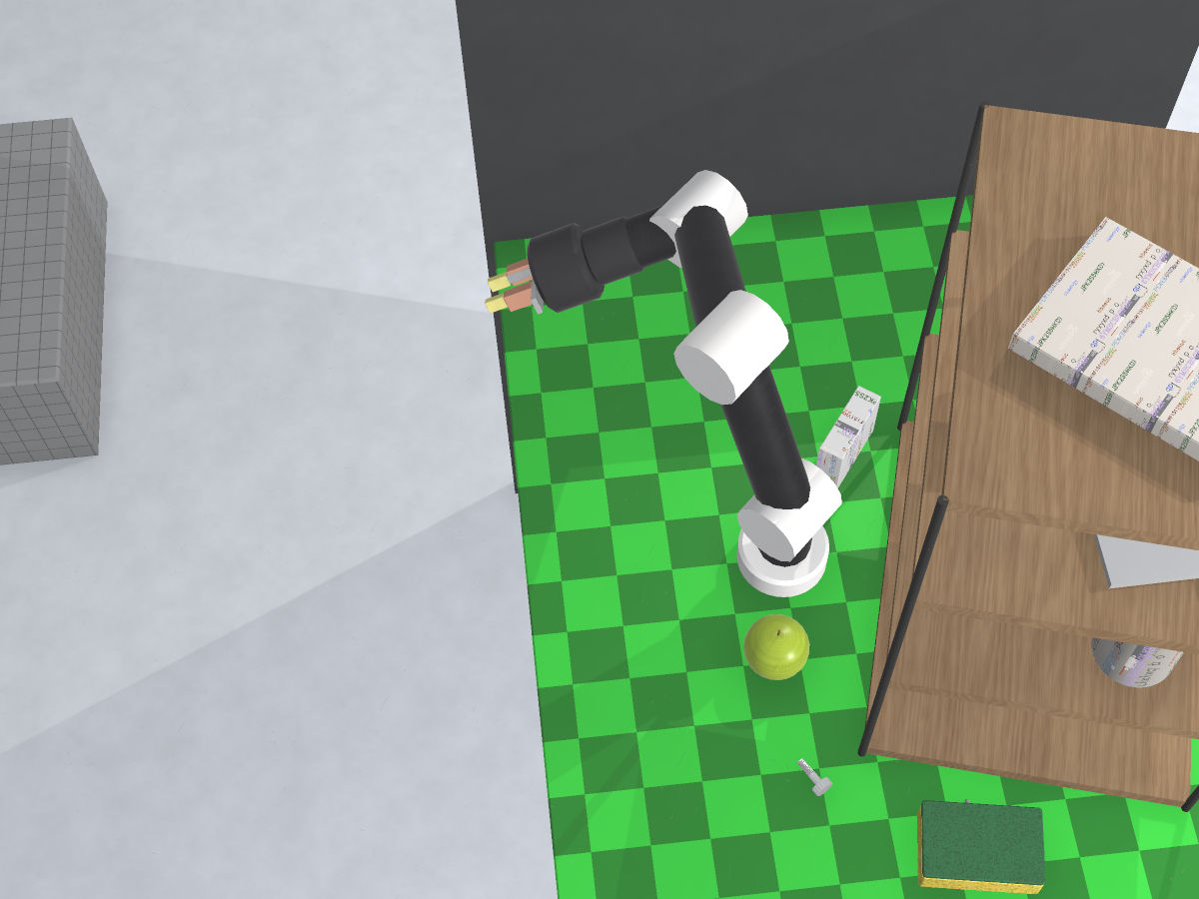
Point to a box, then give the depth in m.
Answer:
[848, 435], 1.843 m

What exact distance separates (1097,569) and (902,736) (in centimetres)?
36.1

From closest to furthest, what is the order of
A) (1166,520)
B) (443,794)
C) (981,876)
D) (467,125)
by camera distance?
(1166,520)
(981,876)
(443,794)
(467,125)

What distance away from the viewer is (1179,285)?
1355 mm

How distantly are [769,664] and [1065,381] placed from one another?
520mm

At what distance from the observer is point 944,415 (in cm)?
152.2

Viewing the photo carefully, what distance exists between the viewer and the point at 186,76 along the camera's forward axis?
3.005 metres

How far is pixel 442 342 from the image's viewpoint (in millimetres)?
2731

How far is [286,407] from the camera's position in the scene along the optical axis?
2.677 meters

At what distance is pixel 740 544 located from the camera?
5.990 ft

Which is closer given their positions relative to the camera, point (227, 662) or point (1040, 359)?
point (1040, 359)

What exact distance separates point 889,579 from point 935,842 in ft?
0.929

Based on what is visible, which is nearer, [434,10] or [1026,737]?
[1026,737]

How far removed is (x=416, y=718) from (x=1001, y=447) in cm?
129.7

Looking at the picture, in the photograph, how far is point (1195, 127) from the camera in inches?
114.77

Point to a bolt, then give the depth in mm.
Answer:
(818, 782), 1714 mm

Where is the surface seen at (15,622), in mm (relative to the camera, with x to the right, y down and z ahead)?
(-825, 245, 2508)

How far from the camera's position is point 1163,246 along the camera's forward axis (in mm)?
1397

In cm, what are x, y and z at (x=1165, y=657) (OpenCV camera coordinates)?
(48.3, 17.8, 151.5)
